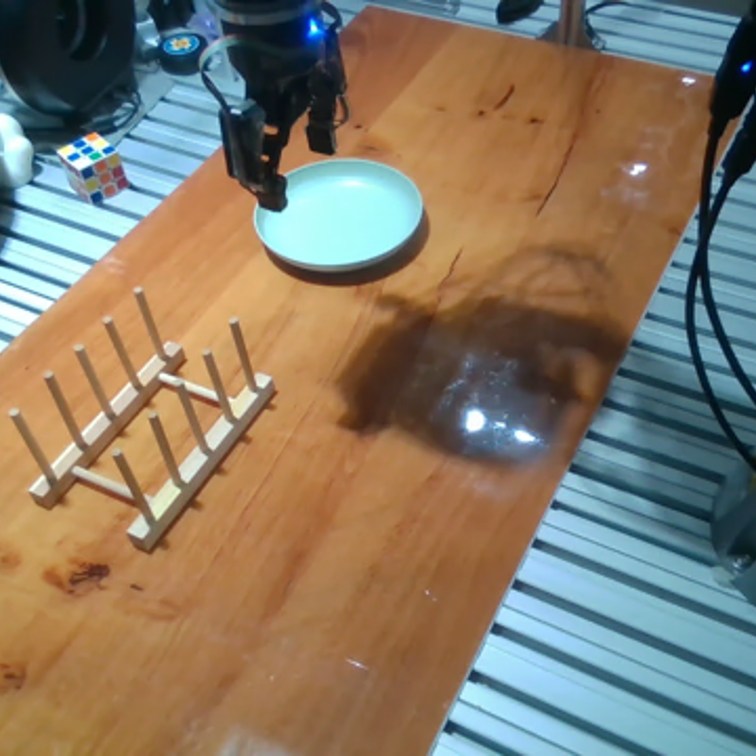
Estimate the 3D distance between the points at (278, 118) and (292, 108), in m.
0.01
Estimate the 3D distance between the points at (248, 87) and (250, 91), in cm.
0.3
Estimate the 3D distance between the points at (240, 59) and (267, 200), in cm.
11.6
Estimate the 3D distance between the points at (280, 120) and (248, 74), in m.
0.04
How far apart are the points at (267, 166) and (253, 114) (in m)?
0.04
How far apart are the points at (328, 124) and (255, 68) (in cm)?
12.6
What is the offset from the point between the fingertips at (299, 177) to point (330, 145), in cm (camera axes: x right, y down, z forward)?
2.6, -3.1, 1.6
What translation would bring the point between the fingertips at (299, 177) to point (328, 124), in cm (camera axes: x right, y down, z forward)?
2.5, -4.5, 0.0
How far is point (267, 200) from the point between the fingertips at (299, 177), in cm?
5.8
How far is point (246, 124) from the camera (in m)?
0.72
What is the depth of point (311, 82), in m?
0.77
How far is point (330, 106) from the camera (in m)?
0.82
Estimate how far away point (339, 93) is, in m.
0.83
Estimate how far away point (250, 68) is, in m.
0.72
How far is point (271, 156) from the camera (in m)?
0.76
